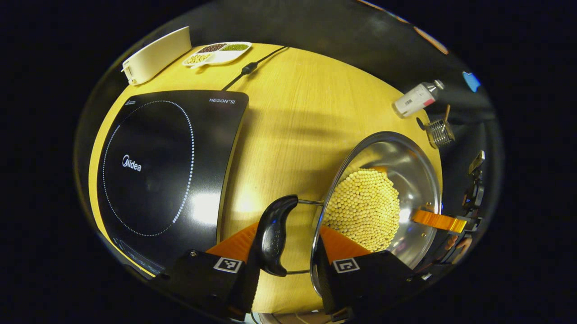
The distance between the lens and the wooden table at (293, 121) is 21 centimetres.
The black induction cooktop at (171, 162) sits 12 centimetres from the camera.
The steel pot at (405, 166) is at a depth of 19 centimetres.
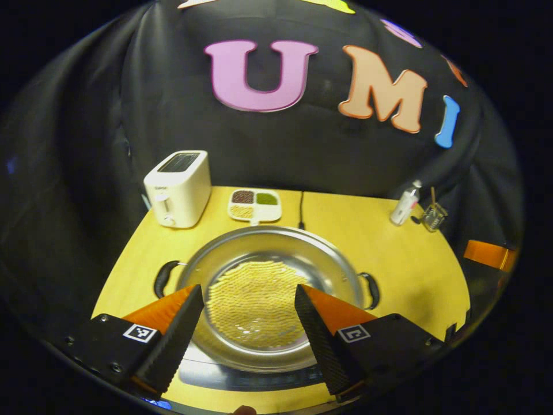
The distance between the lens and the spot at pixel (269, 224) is 50 centimetres.
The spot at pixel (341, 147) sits 52 centimetres from the camera.
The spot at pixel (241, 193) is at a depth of 58 centimetres.
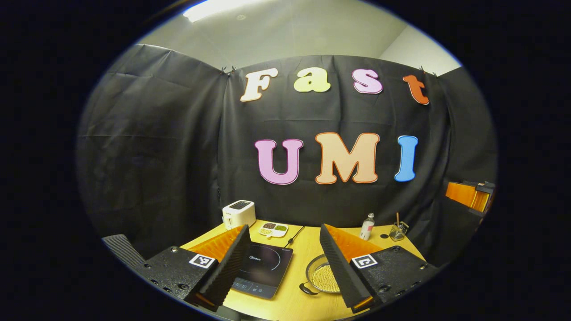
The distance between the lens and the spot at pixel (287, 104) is 77 centimetres.
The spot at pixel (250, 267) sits 37 centimetres from the camera.
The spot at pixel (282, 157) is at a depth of 81 centimetres.
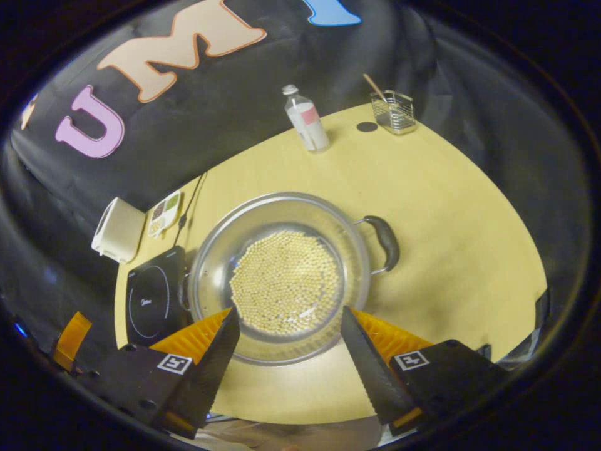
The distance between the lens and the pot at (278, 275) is 32 centimetres.
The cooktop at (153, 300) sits 32 centimetres from the camera.
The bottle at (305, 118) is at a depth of 35 centimetres.
